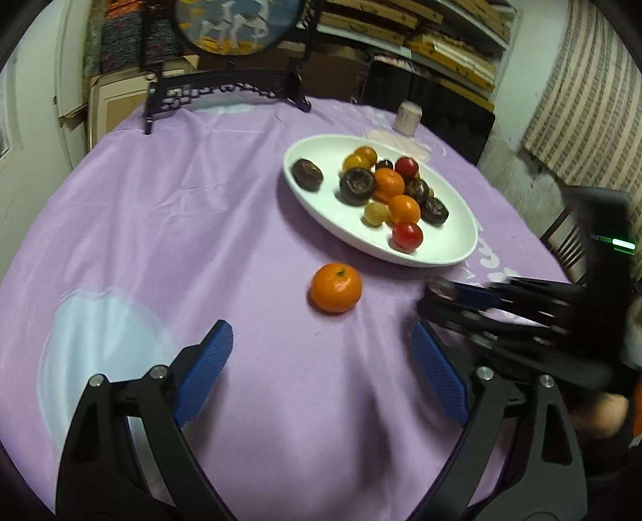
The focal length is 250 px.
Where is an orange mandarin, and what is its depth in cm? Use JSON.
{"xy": [336, 287], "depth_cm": 17.1}
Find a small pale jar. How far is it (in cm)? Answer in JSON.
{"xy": [407, 116], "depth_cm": 55.1}
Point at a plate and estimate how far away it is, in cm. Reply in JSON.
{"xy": [321, 156], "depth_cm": 32.5}
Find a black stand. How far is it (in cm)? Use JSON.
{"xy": [229, 86], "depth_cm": 43.9}
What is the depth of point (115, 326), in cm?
12.3
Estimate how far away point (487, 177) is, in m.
1.441
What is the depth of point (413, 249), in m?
0.250
